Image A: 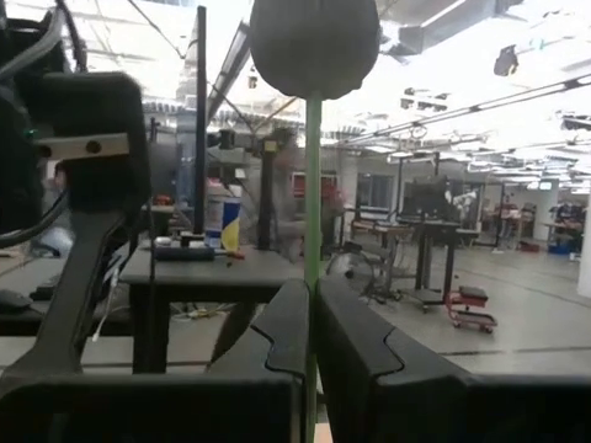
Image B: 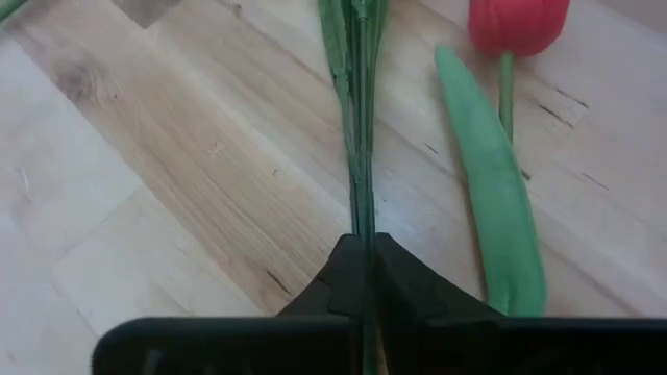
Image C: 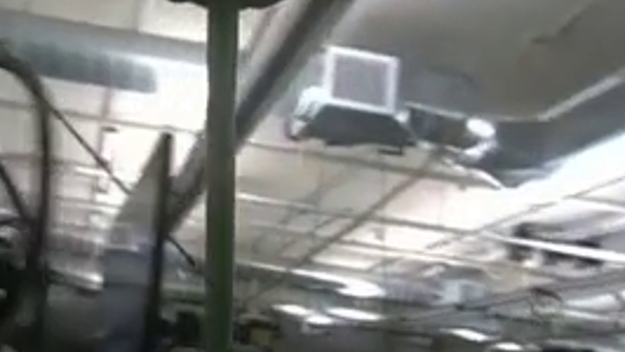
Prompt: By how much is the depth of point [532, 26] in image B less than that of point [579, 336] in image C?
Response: 17.6 feet

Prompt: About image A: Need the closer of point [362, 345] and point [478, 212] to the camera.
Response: point [362, 345]

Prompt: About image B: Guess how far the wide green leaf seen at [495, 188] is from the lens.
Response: about 0.3 feet

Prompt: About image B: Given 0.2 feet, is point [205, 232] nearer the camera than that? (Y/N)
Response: N

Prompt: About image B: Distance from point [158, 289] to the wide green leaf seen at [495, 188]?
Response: about 0.3 feet

